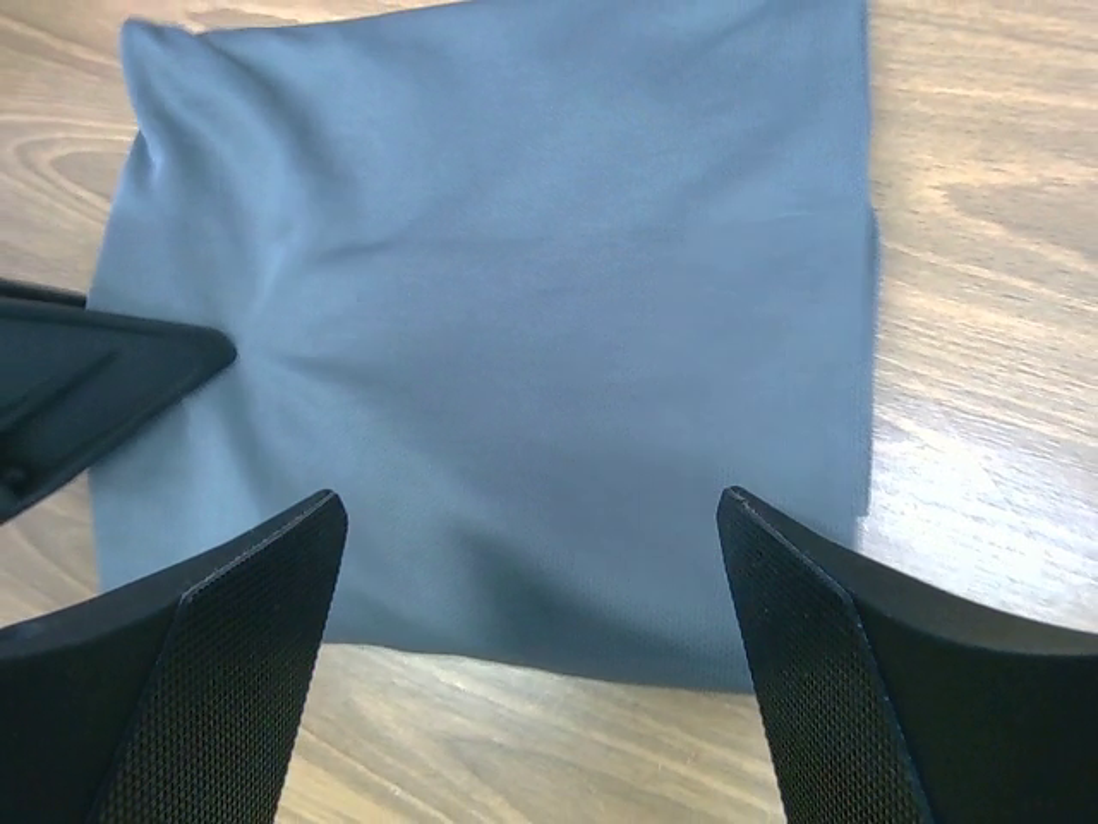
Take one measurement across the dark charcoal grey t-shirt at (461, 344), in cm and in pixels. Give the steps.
Real size ≈ 20.7 cm
Edges: (237, 344), (870, 344)
Apparent size = 870 − 237 = 633 px
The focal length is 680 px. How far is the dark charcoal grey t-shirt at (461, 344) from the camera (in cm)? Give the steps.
Distance from the camera = focal length × real size ÷ apparent size = 680 × 20.7 ÷ 633 = 22.2 cm
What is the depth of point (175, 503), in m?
0.239
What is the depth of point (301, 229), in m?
0.234
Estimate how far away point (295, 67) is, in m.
0.251
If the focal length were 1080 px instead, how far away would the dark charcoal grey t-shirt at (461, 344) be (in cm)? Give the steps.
Distance from the camera = focal length × real size ÷ apparent size = 1080 × 20.7 ÷ 633 = 35.3 cm
